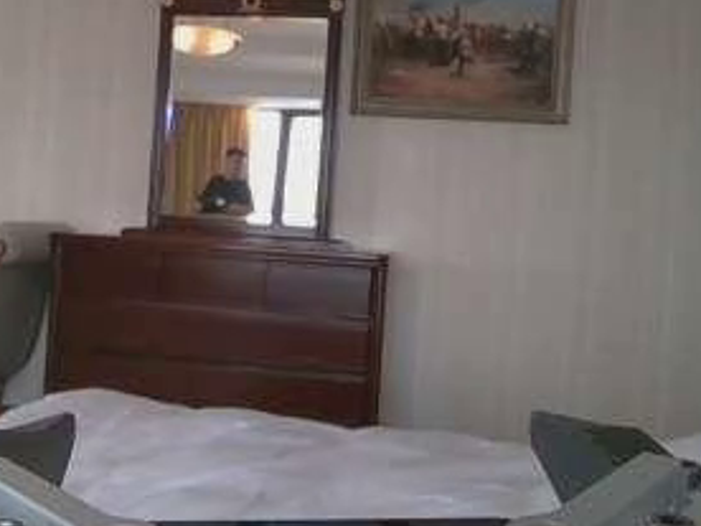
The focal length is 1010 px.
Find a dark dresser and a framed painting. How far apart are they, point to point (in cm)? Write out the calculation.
Dark dresser: at (186, 316), depth ≈ 333.8 cm
Framed painting: at (458, 36), depth ≈ 365.4 cm
Offset across the image ≈ 138.1 cm
Depth offset = 365.4 - 333.8 = 31.6 cm
Straight-line distance = √(offset across the image² + depth offset²) = √(138.1² + 31.6²) = 141.7 cm
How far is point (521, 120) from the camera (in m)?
3.617
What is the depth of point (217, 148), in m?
3.767
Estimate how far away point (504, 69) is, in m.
3.630
